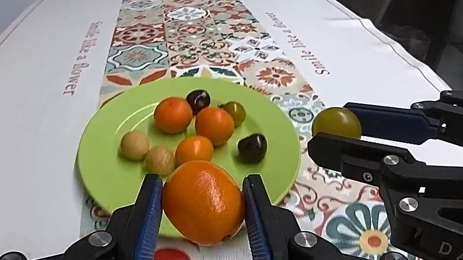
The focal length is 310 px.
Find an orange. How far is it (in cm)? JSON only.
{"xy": [203, 202], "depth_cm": 10.3}
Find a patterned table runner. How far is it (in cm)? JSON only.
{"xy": [191, 26], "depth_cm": 58.6}
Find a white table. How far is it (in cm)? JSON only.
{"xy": [8, 116], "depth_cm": 36.0}
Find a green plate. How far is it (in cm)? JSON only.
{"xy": [107, 135], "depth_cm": 31.1}
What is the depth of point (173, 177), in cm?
11.5
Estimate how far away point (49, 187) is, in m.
0.271
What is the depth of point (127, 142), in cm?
28.7
